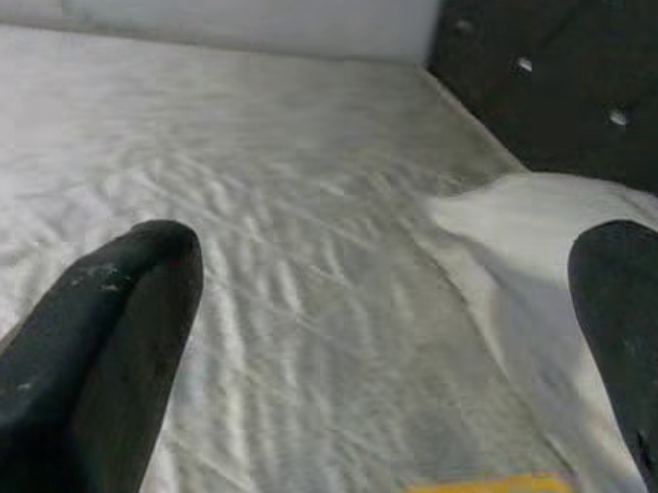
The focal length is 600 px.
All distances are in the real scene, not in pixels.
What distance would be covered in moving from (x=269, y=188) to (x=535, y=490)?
519 millimetres

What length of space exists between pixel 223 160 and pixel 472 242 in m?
0.412

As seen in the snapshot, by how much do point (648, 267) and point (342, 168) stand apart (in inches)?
34.56

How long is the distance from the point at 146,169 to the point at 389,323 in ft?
1.360

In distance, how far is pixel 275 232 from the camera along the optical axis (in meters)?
0.773

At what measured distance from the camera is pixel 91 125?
3.019ft

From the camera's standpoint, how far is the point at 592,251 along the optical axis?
9.5 centimetres

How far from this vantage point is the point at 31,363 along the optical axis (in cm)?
6.4

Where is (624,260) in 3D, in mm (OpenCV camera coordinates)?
(43, 2, 85)

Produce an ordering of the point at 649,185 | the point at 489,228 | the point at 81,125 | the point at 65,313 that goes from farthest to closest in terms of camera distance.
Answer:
the point at 81,125 > the point at 649,185 > the point at 489,228 > the point at 65,313

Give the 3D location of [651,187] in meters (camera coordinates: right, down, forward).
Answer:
(0.441, -0.081, 0.799)

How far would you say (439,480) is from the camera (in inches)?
20.44

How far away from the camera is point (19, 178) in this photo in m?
0.776

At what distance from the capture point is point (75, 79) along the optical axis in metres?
1.044

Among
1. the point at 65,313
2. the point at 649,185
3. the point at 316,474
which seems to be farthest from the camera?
the point at 649,185

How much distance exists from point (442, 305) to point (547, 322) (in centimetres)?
16.8

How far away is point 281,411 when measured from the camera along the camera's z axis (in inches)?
21.58

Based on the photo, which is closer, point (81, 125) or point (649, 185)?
point (649, 185)

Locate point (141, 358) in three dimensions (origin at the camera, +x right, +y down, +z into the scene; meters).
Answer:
(-0.024, 0.015, 0.080)

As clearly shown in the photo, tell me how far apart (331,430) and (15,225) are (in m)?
0.437

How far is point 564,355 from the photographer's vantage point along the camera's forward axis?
1.753ft

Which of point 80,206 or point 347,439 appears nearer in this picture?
point 347,439

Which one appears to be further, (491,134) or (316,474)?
(491,134)
